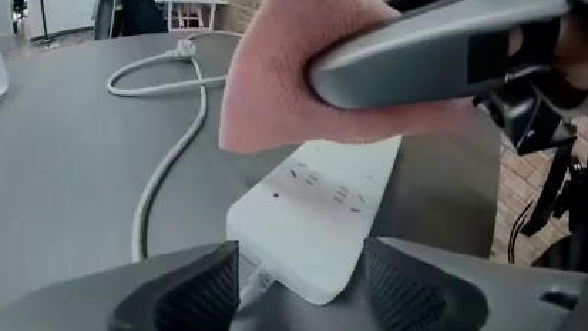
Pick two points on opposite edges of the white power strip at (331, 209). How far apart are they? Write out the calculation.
Actual size ≈ 8.3 cm
Endpoints: (262, 180), (370, 226)
Size in pixels = √((370 − 262)² + (226 − 180)²) = 117 px
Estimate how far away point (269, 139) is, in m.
0.121
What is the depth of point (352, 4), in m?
0.091
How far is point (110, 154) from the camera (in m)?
0.167
